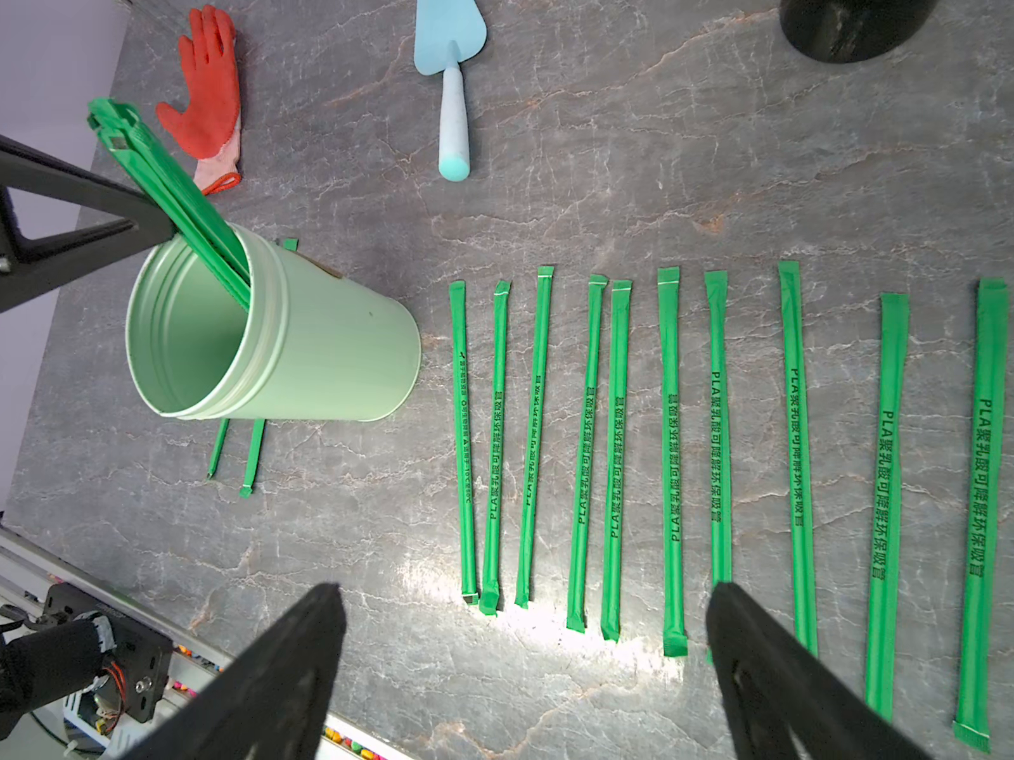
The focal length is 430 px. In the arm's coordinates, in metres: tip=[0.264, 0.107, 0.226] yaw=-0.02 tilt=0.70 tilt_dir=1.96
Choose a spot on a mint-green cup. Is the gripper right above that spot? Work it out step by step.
Mint-green cup: at (317, 354)
Where the gripper would land: (620, 502)
Error right in the image: about -0.175 m
Error up in the image: about 0.087 m
Image right, in the arm's axes = (cos(yaw), sin(yaw)) = (cos(-0.02), sin(-0.02)) = (1.000, -0.020)
Image up, in the arm's axes = (-sin(yaw), cos(yaw)) = (0.020, 1.000)
Move = error right * image right + error up * image up = -0.175 * (1.000, -0.020) + 0.087 * (0.020, 1.000) = (-0.173, 0.090) m
Goal = tip + move = (0.264, 0.107) + (-0.173, 0.090) = (0.091, 0.197) m
Distance to move = sqrt((-0.173)^2 + 0.090^2) = 0.195 m
Lined up (within 0.02 m)? 0.195 >= 0.02, so no
